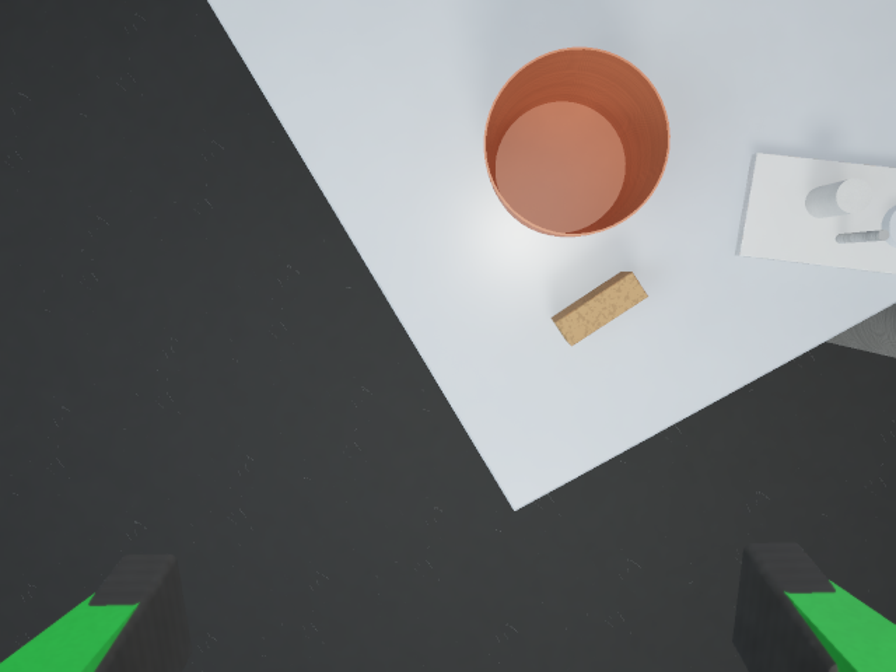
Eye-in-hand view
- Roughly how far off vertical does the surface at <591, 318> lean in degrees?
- 90°
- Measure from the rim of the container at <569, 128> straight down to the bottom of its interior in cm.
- 10.2 cm
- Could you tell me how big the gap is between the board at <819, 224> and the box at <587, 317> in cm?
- 7.7 cm
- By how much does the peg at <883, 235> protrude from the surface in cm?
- 5.4 cm
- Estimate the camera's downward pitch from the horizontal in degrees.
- 83°
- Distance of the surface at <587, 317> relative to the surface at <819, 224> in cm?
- 18.2 cm
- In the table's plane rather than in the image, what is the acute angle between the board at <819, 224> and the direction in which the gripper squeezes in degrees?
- 8°
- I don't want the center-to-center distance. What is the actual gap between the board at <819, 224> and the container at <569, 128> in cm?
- 8.6 cm
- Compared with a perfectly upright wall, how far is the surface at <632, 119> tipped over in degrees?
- 4°
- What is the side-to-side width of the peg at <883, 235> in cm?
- 0.7 cm
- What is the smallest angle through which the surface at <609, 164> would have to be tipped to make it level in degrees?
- 0°
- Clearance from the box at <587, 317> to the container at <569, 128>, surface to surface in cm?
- 3.7 cm
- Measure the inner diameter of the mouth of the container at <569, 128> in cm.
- 10.6 cm
